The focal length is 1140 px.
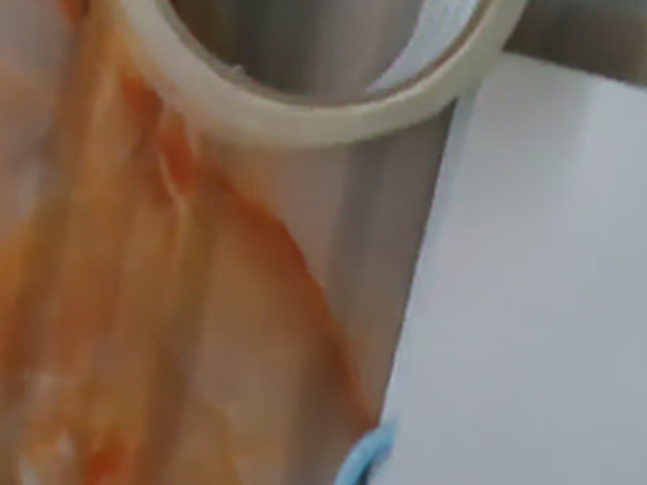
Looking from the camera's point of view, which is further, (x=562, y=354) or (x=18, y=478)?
(x=562, y=354)

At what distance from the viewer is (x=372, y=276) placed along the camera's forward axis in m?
0.307

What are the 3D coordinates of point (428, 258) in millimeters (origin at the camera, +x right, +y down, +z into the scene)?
(28, 4, 309)

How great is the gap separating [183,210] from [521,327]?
0.314 ft

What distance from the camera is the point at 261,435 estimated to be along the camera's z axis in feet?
0.995

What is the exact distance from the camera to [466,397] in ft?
1.021

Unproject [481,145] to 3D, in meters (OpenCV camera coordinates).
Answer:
(0.042, -0.026, 0.310)

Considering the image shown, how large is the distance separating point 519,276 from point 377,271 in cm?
3.8

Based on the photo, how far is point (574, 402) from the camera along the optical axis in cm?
31.6

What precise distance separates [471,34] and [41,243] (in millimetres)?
122

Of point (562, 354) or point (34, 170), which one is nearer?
point (34, 170)

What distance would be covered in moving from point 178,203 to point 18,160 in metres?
0.043

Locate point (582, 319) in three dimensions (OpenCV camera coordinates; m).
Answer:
(0.069, 0.021, 0.316)

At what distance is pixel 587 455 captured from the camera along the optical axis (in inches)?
12.48

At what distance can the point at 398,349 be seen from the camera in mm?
308

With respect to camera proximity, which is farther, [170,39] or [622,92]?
[622,92]

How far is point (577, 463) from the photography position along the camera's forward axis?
12.46 inches

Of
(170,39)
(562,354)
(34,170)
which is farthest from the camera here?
(562,354)

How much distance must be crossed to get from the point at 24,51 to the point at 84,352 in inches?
3.16

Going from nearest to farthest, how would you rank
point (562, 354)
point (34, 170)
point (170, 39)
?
point (170, 39) → point (34, 170) → point (562, 354)

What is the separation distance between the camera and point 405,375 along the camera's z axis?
0.308 metres

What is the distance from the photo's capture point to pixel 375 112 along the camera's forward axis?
9.60 inches

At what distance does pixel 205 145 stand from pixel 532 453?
12.0cm
